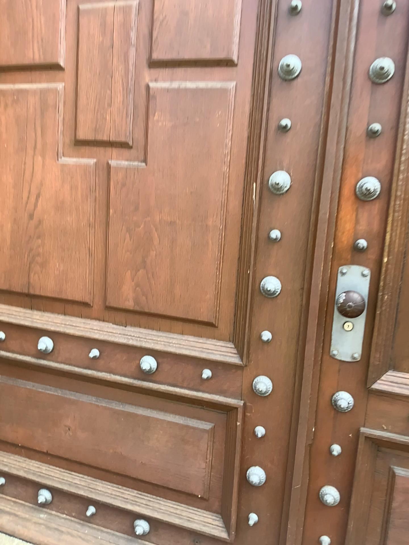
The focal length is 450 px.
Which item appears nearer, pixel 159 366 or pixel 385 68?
pixel 385 68

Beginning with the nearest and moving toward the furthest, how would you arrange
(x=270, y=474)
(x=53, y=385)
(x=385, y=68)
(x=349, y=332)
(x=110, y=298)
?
(x=385, y=68) → (x=349, y=332) → (x=270, y=474) → (x=110, y=298) → (x=53, y=385)

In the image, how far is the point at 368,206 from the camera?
4.10ft

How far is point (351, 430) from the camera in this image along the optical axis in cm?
133

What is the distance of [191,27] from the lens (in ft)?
4.41

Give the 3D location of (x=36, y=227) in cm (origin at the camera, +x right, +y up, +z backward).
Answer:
(-59, 14, -161)

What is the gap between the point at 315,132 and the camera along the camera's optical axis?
4.15ft

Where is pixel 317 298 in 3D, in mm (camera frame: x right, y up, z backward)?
(323, -90, -1288)

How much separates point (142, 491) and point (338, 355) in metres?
0.84

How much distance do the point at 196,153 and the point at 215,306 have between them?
1.56 feet

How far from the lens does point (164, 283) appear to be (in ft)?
4.82

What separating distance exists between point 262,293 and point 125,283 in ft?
1.51

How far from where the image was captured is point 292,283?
1.33 metres

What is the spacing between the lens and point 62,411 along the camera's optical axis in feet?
5.45

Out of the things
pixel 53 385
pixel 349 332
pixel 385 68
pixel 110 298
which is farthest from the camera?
pixel 53 385

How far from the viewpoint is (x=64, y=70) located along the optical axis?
151cm

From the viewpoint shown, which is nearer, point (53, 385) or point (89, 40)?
point (89, 40)

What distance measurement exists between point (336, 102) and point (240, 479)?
1.17 metres

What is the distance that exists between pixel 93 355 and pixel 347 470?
89 cm

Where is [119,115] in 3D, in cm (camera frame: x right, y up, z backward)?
(-27, 48, -144)

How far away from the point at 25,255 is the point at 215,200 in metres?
0.74

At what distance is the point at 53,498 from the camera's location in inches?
66.9
